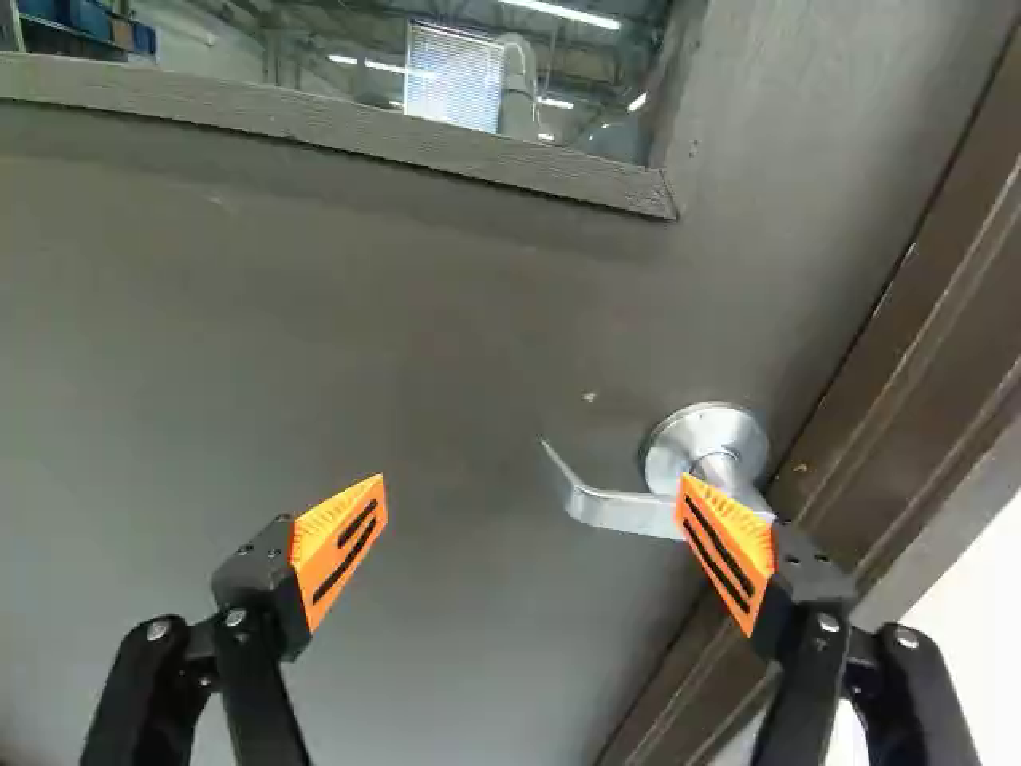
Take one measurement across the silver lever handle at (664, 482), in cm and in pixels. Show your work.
Real span ~ 7.3 cm
Opposite edges: (652, 430), (677, 538)
Span in the image = sqrt((677 - 652)**2 + (538 - 430)**2) = 111 px
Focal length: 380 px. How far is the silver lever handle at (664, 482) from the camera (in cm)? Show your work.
Depth = focal length * real span / span in the image = 380 * 7.3 / 111 = 25.0 cm
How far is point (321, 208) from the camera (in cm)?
20.2
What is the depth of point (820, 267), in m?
0.215
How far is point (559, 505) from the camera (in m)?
0.292
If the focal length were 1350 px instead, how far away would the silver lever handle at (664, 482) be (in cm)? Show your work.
Depth = focal length * real span / span in the image = 1350 * 7.3 / 111 = 88.8 cm
